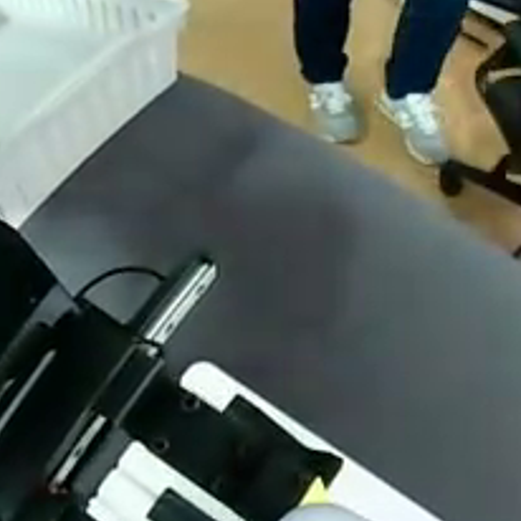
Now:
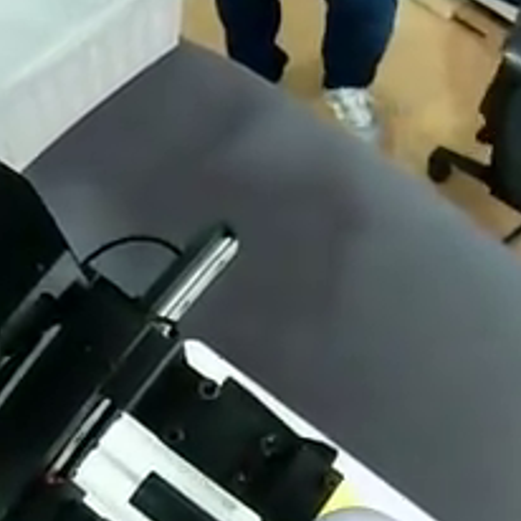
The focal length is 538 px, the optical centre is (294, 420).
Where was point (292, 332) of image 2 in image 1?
[299, 350]
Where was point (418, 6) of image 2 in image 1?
hidden
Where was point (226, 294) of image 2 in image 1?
[232, 315]
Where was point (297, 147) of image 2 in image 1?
[296, 172]
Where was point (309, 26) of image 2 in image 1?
hidden
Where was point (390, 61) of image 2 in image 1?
hidden
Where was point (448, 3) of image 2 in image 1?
hidden
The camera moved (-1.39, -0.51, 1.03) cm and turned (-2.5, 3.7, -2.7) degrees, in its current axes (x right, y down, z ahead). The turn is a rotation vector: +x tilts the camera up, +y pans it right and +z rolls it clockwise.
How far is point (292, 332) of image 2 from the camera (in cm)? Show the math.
Match in image 1: (299, 350)
Lens distortion: small
Without the rotation = (299, 350) rotated by (2.5, -3.7, 2.7) degrees = (268, 325)
Parallax in x = 268 - 292 = -24 px
Pixels from centre = 268 - 294 = -26 px
Depth = (focal length * move right - pixels from centre * move ahead) / parallax = (538 * (-1.39) - (-26) * 1.03) / (-24) = (-747.82 - (-26.78)) / (-24) = -721.04 / (-24) = 30.0 cm
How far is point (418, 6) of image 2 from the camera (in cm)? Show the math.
Match in image 1: hidden, so can't triangulate
Depth: about 137.9 cm
